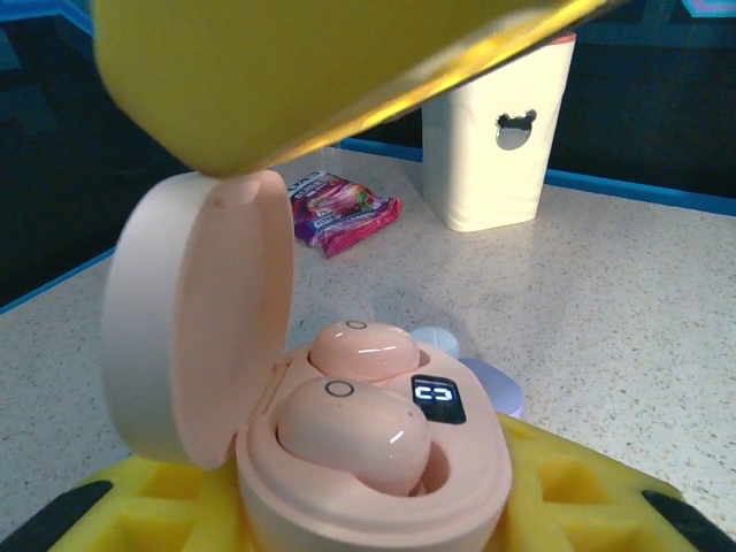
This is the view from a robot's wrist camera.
[request] Give the depth of the pink charging case at pixel (368, 522) relative to the camera. Use inches.
[reply] Around 1.9 in.
[request] the camera and point (599, 283) more than 9.9 in apart?
[reply] Yes.
[request] Am I right that point (662, 46) is closer to the camera than point (460, 423), or not?
[reply] No.
[request] Is the separation between point (547, 441) and the camera under 1 in?
[reply] No.
[request] Range to point (324, 352), in inches?
[reply] Around 3.3 in.
